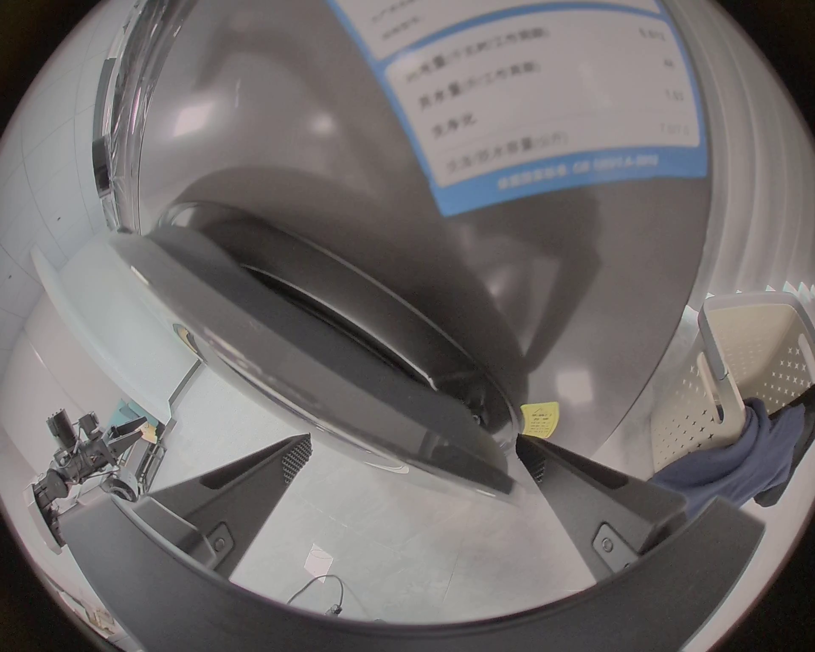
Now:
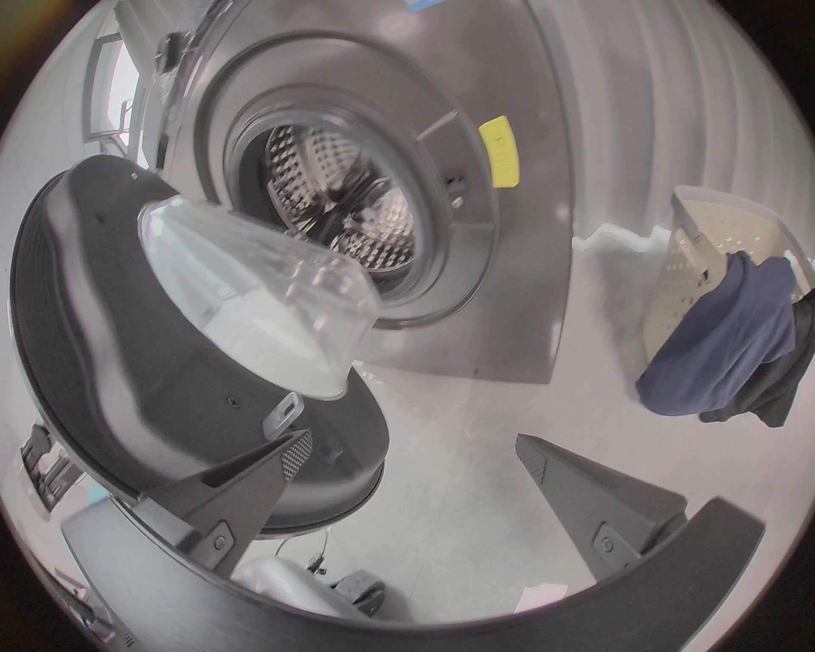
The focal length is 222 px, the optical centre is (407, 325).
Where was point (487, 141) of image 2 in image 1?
[526, 413]
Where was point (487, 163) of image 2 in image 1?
[519, 421]
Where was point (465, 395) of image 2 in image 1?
[468, 500]
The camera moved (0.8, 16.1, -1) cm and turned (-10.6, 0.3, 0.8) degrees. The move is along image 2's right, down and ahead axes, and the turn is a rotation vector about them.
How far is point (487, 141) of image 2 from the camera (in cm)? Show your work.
Same point in image 1: (526, 413)
Lens distortion: too large to triangulate
Estimated depth: about 12.7 cm
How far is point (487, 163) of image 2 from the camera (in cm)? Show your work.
Same point in image 1: (519, 421)
Lens distortion: too large to triangulate
Estimated depth: about 14.2 cm
